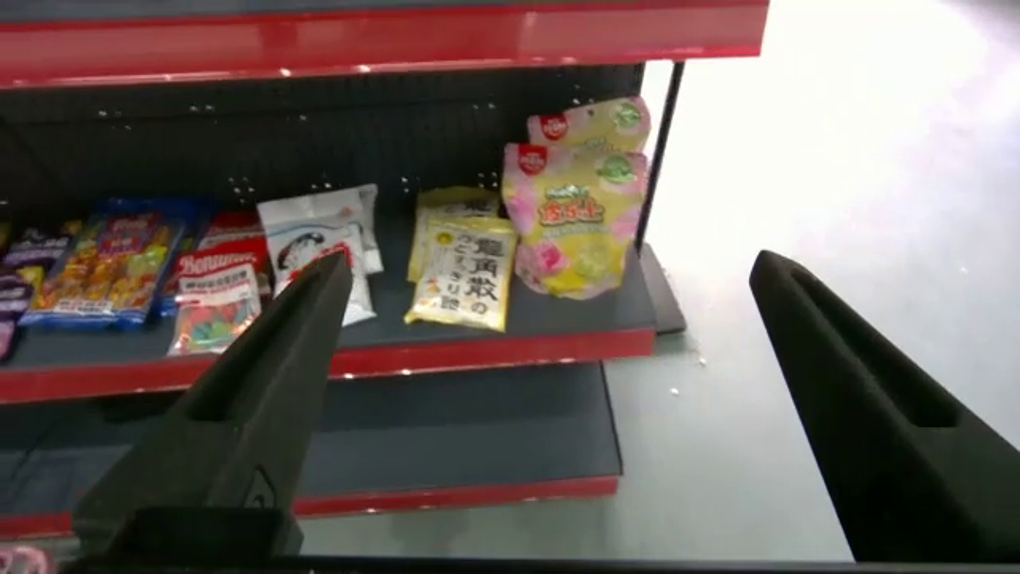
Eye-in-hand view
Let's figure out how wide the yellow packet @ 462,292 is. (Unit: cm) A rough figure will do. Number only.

12

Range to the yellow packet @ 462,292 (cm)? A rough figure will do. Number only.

70

